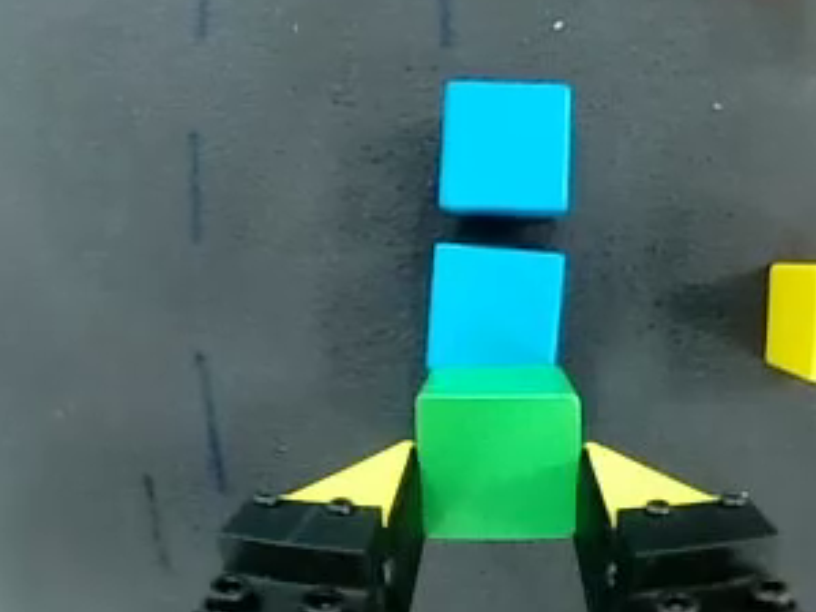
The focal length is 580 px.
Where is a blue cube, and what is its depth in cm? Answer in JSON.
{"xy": [506, 127], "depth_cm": 13.1}
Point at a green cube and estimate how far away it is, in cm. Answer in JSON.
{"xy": [500, 427], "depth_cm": 9.7}
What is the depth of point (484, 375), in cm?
11.7
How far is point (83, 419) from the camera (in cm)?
16.3
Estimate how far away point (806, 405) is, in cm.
15.5
